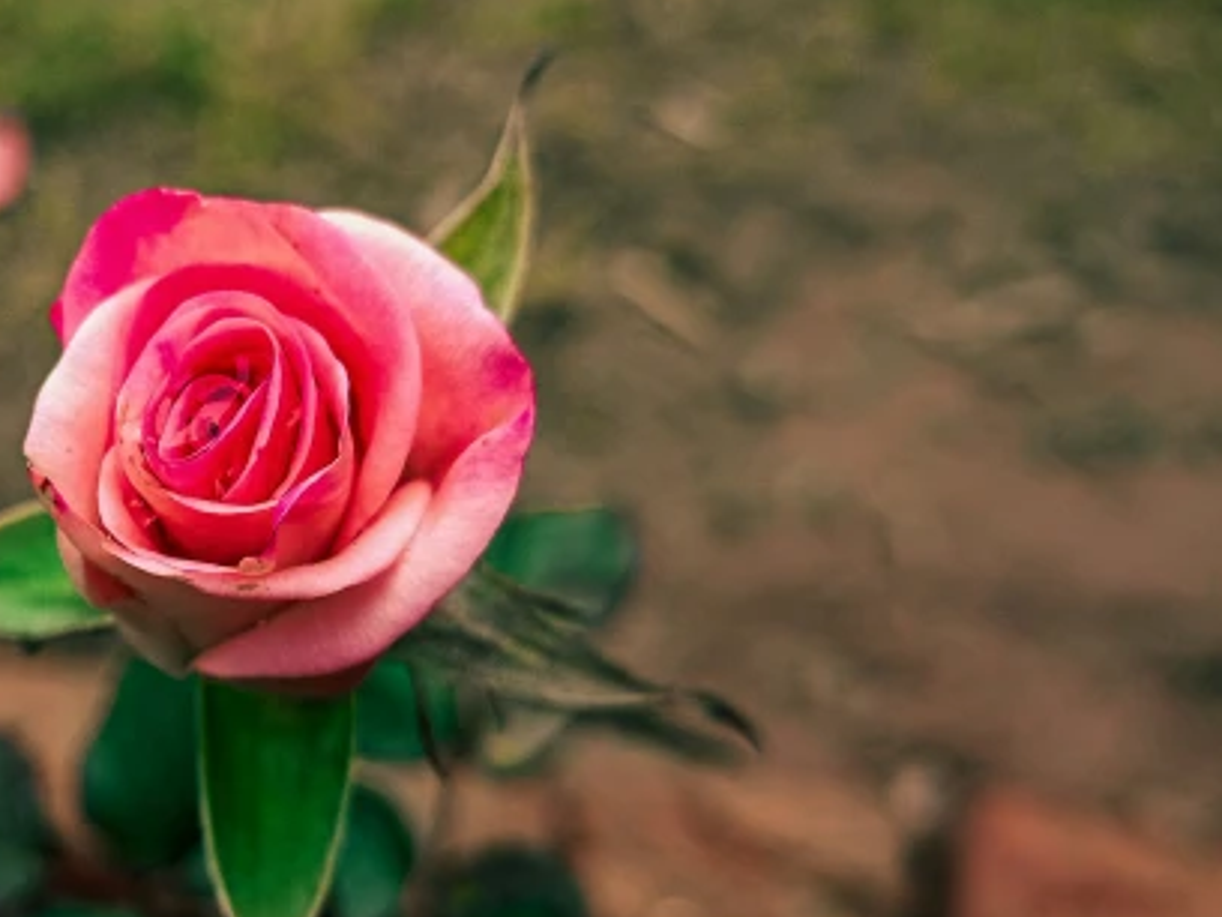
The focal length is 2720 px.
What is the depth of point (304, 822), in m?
0.358
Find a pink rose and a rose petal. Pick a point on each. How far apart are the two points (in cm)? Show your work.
Pink rose: at (271, 436), depth ≈ 33.1 cm
Rose petal: at (256, 268), depth ≈ 34.2 cm
Gap in the image plane ≈ 2.2 cm
Depth gap = 34.2 − 33.1 = 1.1 cm
Distance = √(gap in the image plane² + depth gap²) = √(2.2² + 1.1²) = 2.5 cm
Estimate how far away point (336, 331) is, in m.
0.341
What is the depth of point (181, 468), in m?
0.333
